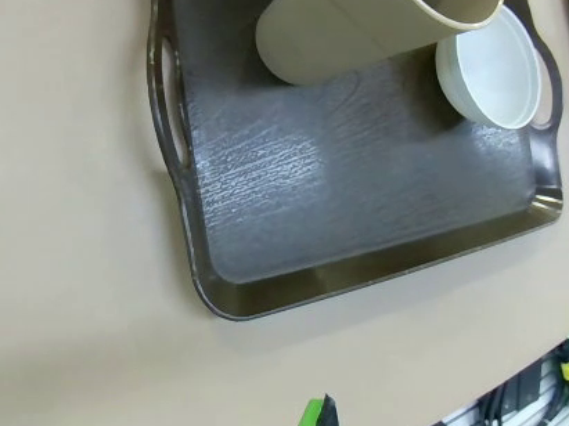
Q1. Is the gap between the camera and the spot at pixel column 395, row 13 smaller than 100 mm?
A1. Nope.

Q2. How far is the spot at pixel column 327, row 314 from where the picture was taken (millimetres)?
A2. Depth: 381 mm.

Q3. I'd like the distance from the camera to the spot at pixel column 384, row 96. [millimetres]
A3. 401 mm from the camera.

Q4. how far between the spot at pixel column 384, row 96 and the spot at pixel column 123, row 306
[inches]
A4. roughly 10.2 in

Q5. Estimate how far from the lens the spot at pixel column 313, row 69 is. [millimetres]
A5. Close to 314 mm.

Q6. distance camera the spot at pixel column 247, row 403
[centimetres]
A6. The camera is 34.9 cm from the spot at pixel column 247, row 403.

